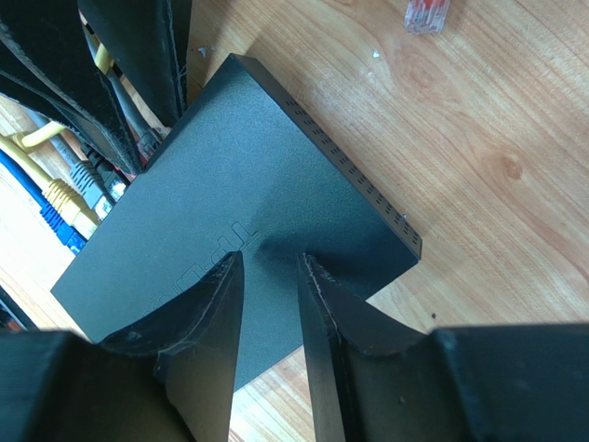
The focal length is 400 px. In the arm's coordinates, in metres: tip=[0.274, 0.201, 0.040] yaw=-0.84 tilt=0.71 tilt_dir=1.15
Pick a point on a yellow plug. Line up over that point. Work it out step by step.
Yellow plug: at (63, 197)
Spot straight below the gripper: (279, 256)
Error right in the image ~ -0.115 m
Error up in the image ~ 0.016 m
Image right, in the arm's axes = (cos(yaw), sin(yaw)) = (cos(-0.84), sin(-0.84)) = (0.667, -0.745)
Image up, in the arm's axes = (-sin(yaw), cos(yaw)) = (0.745, 0.667)
Move = error right * image right + error up * image up = -0.115 * (0.667, -0.745) + 0.016 * (0.745, 0.667) = (-0.065, 0.096) m
Target = tip + move = (0.274, 0.201) + (-0.065, 0.096) = (0.209, 0.297) m
Length of the move = sqrt((-0.065)**2 + 0.096**2) = 0.116 m
Lined up before the move (within 0.02 m)? 0.116 >= 0.02, so no
